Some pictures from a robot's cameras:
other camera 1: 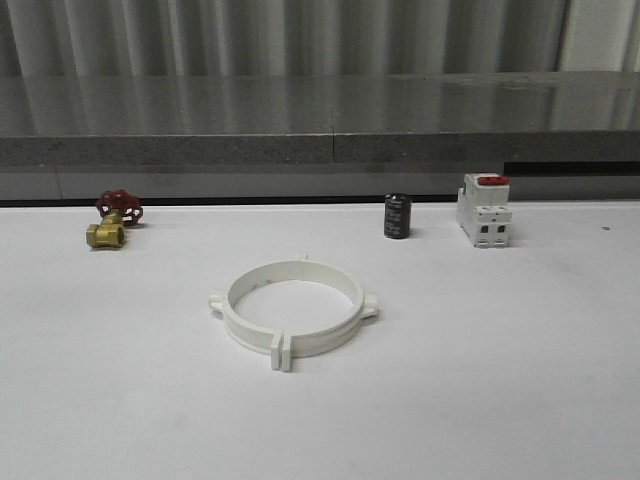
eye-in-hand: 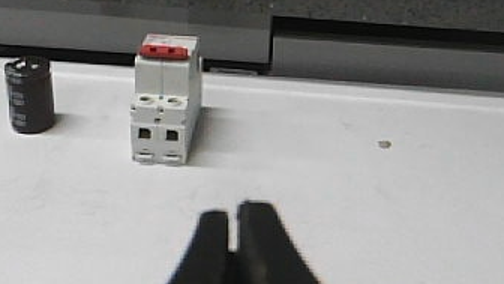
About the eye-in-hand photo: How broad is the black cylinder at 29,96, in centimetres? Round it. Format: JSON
{"estimate_cm": 3}
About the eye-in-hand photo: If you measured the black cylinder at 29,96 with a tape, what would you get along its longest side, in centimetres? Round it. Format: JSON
{"estimate_cm": 5}
